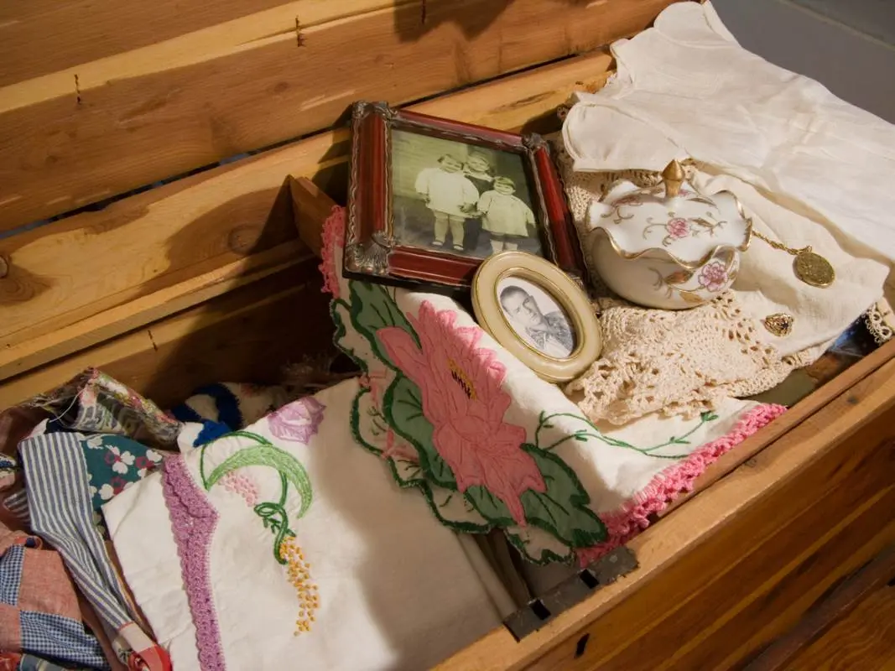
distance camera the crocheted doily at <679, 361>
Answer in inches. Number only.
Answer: 34.2
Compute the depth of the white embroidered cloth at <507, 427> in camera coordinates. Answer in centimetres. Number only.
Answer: 83.3
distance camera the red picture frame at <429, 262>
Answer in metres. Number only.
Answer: 0.903
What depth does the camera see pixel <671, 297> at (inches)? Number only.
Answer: 35.3
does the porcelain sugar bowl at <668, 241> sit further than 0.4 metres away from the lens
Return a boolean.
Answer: True
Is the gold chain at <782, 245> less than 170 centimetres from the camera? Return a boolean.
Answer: True
